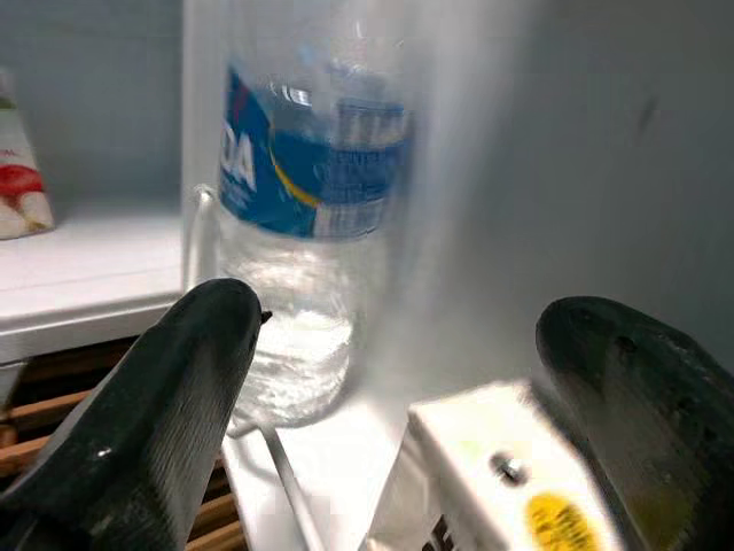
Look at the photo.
Q1. Give me the depth of the surface at (138, 350). I need it in inches.
A1. 2.6

Q2. How much farther from the camera is the surface at (143, 316) than the surface at (568, 464) in inches?
A2. 9.8

Q3. the camera and the surface at (218, 370) less than 6.2 inches apart? (Y/N)
A3. Y

Q4. Distance, the surface at (598, 326) to the surface at (17, 270) in inches?
A4. 14.7

Q5. Depth order question: does the surface at (598, 326) come after the surface at (702, 406) going away from the camera? (Y/N)
A5. Y

